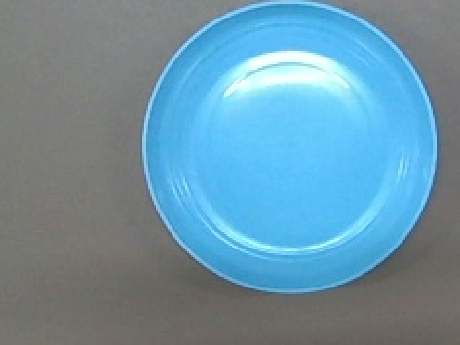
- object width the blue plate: 0.196 m
